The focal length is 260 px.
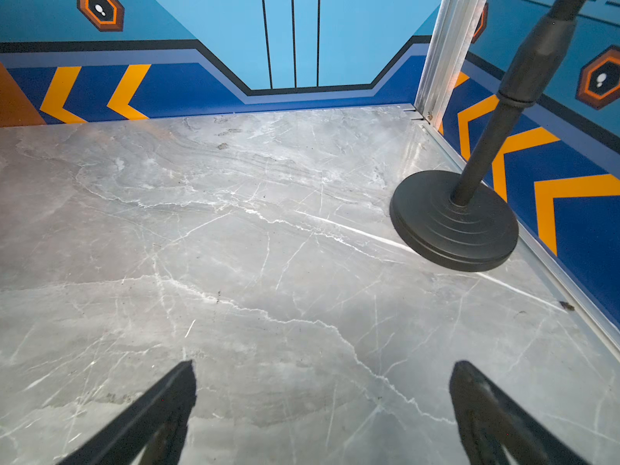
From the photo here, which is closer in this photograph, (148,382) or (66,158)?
(148,382)

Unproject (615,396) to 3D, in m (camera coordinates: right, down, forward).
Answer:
(0.191, 0.095, 0.153)

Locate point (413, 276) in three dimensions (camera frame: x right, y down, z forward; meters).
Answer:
(0.085, 0.033, 0.208)

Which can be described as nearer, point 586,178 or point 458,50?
point 586,178

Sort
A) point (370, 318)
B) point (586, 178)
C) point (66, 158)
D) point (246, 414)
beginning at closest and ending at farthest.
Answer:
1. point (246, 414)
2. point (370, 318)
3. point (586, 178)
4. point (66, 158)

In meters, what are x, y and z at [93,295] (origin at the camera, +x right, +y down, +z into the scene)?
(-0.158, 0.043, 0.202)

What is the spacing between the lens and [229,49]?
36.1 centimetres

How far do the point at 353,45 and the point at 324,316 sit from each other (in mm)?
372

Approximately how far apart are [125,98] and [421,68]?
45.4 cm

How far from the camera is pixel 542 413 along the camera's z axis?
0.15m

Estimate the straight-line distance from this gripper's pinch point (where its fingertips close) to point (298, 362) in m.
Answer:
0.08

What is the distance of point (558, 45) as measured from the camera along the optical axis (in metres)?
0.13

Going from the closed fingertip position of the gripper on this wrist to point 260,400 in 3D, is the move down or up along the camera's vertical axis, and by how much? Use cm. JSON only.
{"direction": "down", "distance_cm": 4.3}

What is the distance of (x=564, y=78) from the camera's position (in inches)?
9.69

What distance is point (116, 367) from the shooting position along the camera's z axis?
0.560 feet

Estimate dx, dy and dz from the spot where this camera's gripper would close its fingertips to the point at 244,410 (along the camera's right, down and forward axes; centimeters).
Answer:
(-4.4, 4.7, 5.9)

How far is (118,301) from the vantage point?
0.20 metres

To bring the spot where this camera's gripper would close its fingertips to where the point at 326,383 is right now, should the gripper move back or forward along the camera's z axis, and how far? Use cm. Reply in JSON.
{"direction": "forward", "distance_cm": 6.6}

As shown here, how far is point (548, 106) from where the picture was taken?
0.26m

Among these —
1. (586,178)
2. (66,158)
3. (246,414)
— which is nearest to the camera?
(246,414)

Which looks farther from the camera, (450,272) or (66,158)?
(66,158)

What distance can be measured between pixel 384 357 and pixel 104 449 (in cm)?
14.7

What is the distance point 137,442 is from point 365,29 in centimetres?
45.7

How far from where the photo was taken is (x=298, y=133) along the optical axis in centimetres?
34.9

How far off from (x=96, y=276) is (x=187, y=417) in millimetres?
173

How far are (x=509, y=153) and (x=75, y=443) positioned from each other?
0.46 metres

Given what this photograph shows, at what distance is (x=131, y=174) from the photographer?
0.958ft
